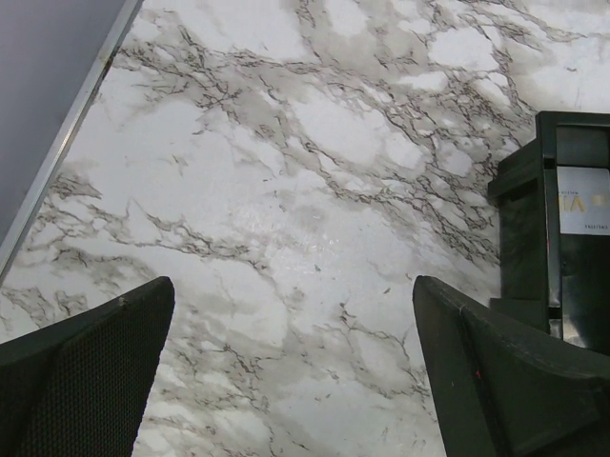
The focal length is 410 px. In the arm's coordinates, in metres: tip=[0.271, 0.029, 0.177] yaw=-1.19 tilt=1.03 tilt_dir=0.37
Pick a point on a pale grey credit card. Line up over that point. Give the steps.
Pale grey credit card: pixel (583, 183)
Where the gripper would land: (297, 292)
Error right in the image ≈ 0.226 m
Error up in the image ≈ 0.085 m
Image right, in the arm's axes = (cos(yaw), sin(yaw)) = (cos(-1.19), sin(-1.19)) = (0.372, -0.928)
Image up, in the arm's axes = (-sin(yaw), cos(yaw)) = (0.928, 0.372)
Move = error right × image right + error up × image up = 0.226 × (0.372, -0.928) + 0.085 × (0.928, 0.372) = (0.163, -0.178) m
New position = tip + move = (0.271, 0.029) + (0.163, -0.178) = (0.434, -0.149) m
Distance to move = √(0.163² + (-0.178)²) = 0.241 m
Lined up before moving (within 0.02 m)? 0.241 ≥ 0.02, so no
